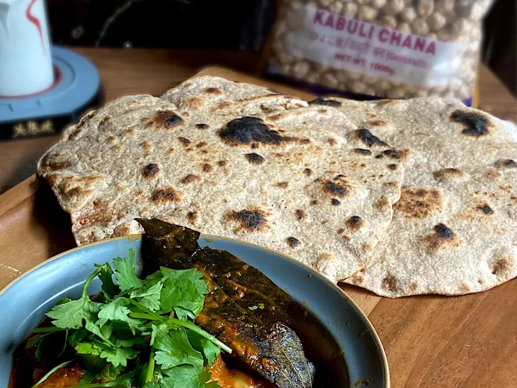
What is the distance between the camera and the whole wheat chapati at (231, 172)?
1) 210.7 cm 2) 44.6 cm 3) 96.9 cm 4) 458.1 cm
2
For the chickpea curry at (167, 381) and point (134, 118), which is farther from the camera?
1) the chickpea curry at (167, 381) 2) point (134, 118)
2
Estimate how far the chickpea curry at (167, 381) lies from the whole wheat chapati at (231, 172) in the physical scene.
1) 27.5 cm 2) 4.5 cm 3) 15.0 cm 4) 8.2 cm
3
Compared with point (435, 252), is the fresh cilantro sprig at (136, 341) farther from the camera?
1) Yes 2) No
2
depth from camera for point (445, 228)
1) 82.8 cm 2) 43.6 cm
2
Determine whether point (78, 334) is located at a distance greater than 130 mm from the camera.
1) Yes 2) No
1
